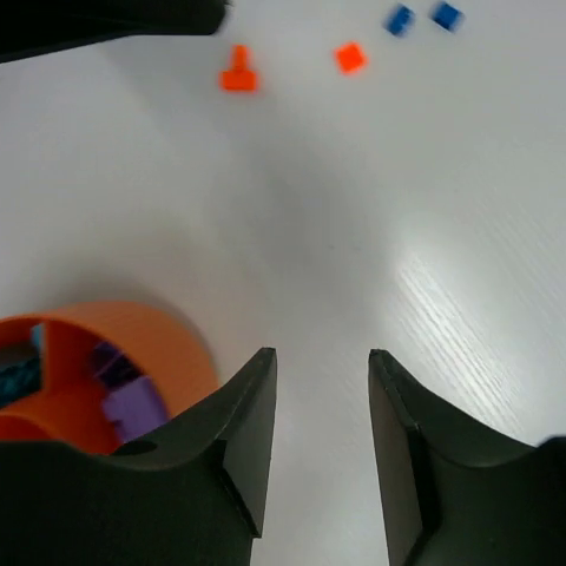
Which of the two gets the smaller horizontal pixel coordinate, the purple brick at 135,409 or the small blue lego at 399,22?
the purple brick
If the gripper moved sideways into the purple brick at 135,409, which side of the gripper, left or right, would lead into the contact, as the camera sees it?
left
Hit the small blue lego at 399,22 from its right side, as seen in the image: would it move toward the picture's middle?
yes
